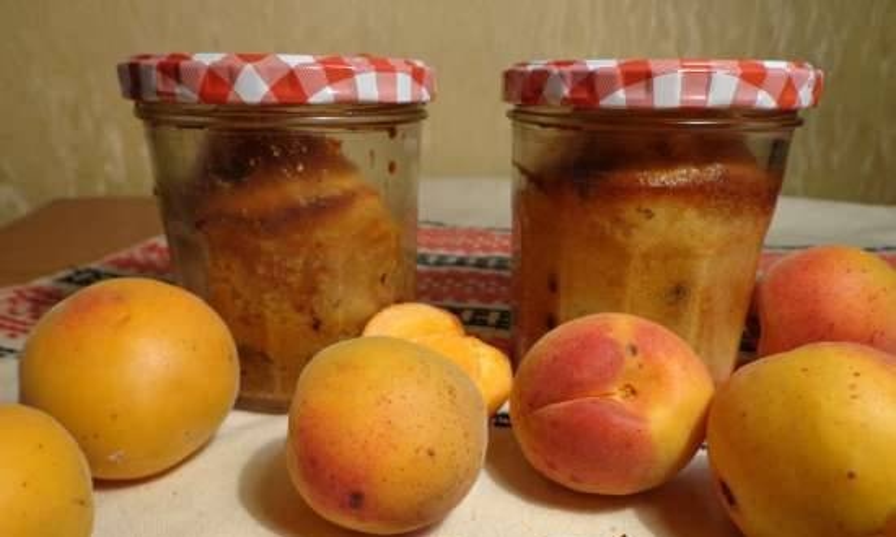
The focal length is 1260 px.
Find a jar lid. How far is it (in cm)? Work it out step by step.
Position in the image: (274, 78)
Opposite edges: (121, 78), (434, 82)
Apparent size = √((434 - 121)² + (82 - 78)²) = 313 px
Physical size ≈ 8.2 cm
Depth = focal length · physical size / apparent size = 1260 · 8.2 / 313 = 33.0 cm
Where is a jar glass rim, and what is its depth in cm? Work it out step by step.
Position in the image: (277, 116)
Opposite edges: (134, 113), (424, 116)
Apparent size = √((424 - 134)² + (116 - 113)²) = 290 px
Physical size ≈ 8.0 cm
Depth = focal length · physical size / apparent size = 1260 · 8.0 / 290 = 34.8 cm
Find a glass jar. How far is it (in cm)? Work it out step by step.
Position in the image: (289, 209)
Opposite edges: (282, 410), (295, 65)
Apparent size = √((295 - 282)² + (410 - 65)²) = 345 px
Physical size ≈ 9.7 cm
Depth = focal length · physical size / apparent size = 1260 · 9.7 / 345 = 35.4 cm
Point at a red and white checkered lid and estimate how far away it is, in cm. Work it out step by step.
Position in the image: (663, 85)
Opposite edges: (504, 85), (820, 85)
Apparent size = 820 - 504 = 316 px
Physical size ≈ 8.2 cm
Depth = focal length · physical size / apparent size = 1260 · 8.2 / 316 = 32.7 cm
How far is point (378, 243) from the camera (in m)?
0.366
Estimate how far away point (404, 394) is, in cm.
29.6
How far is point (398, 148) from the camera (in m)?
0.373
